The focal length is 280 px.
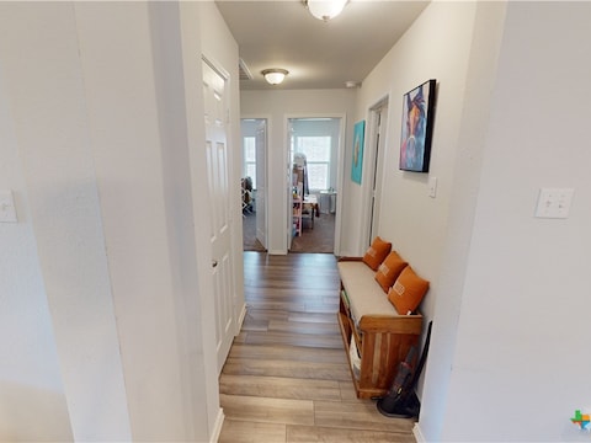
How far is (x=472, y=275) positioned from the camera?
1187 millimetres

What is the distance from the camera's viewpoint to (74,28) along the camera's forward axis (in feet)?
2.11

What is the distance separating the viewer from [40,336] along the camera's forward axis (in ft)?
3.36

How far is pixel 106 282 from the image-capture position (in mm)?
763

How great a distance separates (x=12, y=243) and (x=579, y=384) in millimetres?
2332

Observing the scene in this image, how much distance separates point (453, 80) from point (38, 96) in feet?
5.47

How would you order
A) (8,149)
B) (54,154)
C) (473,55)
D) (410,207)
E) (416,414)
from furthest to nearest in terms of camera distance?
(410,207) > (416,414) > (473,55) > (8,149) > (54,154)

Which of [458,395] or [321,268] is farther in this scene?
[321,268]

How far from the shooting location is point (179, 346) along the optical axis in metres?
1.15

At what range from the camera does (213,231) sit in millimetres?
1691

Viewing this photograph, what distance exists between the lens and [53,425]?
1.13 meters

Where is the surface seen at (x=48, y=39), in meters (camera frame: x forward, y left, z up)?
(0.64, 0.60, 0.44)

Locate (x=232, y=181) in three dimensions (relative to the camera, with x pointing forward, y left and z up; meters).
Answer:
(2.12, 0.49, 0.31)

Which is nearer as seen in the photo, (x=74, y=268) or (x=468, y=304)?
(x=74, y=268)

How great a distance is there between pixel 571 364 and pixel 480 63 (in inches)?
51.0

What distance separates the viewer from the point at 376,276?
2.21 m

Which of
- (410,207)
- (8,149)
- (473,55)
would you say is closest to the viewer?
(8,149)

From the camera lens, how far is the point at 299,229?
17.7 ft

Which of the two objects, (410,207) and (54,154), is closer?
(54,154)

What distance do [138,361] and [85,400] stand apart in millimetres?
183

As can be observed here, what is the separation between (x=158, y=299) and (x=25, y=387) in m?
0.75

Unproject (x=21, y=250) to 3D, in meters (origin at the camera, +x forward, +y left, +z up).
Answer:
(0.93, 0.98, -0.10)

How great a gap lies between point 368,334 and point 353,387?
1.50 feet
